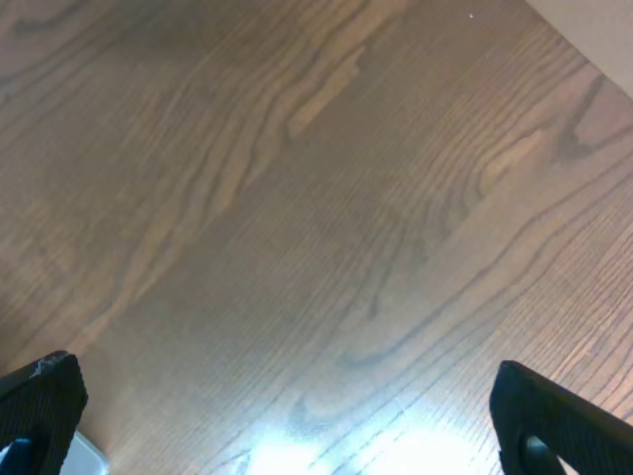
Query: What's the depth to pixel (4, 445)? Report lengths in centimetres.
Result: 6.7 centimetres
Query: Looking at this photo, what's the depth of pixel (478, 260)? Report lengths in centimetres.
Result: 44.3 centimetres
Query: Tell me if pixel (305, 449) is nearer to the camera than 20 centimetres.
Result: no
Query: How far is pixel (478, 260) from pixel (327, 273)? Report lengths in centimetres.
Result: 15.2 centimetres
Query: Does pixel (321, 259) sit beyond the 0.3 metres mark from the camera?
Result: yes
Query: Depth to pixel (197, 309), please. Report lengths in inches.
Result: 16.2 inches
